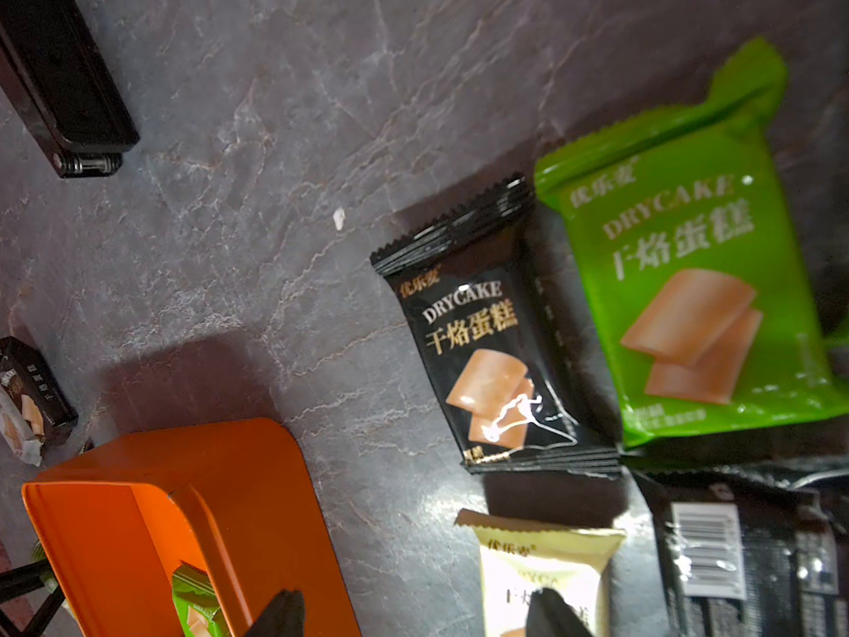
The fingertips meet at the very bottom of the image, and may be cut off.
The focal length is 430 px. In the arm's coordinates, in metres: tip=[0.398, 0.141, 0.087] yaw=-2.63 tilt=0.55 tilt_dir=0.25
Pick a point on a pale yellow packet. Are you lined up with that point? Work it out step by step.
Pale yellow packet: pixel (535, 555)
Going straight down, the gripper lands at: (508, 478)
Gap right in the picture: about 0.012 m
Gap up in the picture: about -0.024 m
Picture right, in the arm's axes = (cos(yaw), sin(yaw)) = (cos(-2.63), sin(-2.63)) = (-0.872, -0.490)
Picture up, in the arm's axes = (-sin(yaw), cos(yaw)) = (0.490, -0.872)
Move = gap right * picture right + gap up * picture up = 0.012 * (-0.872, -0.490) + (-0.024) * (0.490, -0.872) = (-0.022, 0.015) m
Goal = tip + move = (0.398, 0.141) + (-0.022, 0.015) = (0.376, 0.156) m
Distance to move = sqrt((-0.022)^2 + 0.015^2) = 0.027 m
Lined up (within 0.02 m)? 0.027 >= 0.02, so no
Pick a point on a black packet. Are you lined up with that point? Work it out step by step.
Black packet: pixel (458, 274)
Going straight down, the gripper lands at: (508, 478)
Gap right in the picture: about -0.018 m
Gap up in the picture: about 0.063 m
Picture right, in the arm's axes = (cos(yaw), sin(yaw)) = (cos(-2.63), sin(-2.63)) = (-0.872, -0.490)
Picture up, in the arm's axes = (-sin(yaw), cos(yaw)) = (0.490, -0.872)
Move = gap right * picture right + gap up * picture up = -0.018 * (-0.872, -0.490) + 0.063 * (0.490, -0.872) = (0.047, -0.046) m
Goal = tip + move = (0.398, 0.141) + (0.047, -0.046) = (0.445, 0.095) m
Distance to move = sqrt(0.047^2 + (-0.046)^2) = 0.066 m
Lined up (within 0.02 m)? 0.066 >= 0.02, so no
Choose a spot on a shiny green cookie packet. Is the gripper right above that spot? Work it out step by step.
Shiny green cookie packet: pixel (663, 191)
Going straight down, the gripper lands at: (508, 478)
Gap right in the picture: about 0.032 m
Gap up in the picture: about 0.084 m
Picture right, in the arm's axes = (cos(yaw), sin(yaw)) = (cos(-2.63), sin(-2.63)) = (-0.872, -0.490)
Picture up, in the arm's axes = (-sin(yaw), cos(yaw)) = (0.490, -0.872)
Move = gap right * picture right + gap up * picture up = 0.032 * (-0.872, -0.490) + 0.084 * (0.490, -0.872) = (0.013, -0.089) m
Goal = tip + move = (0.398, 0.141) + (0.013, -0.089) = (0.411, 0.052) m
Distance to move = sqrt(0.013^2 + (-0.089)^2) = 0.090 m
Lined up (within 0.02 m)? 0.090 >= 0.02, so no
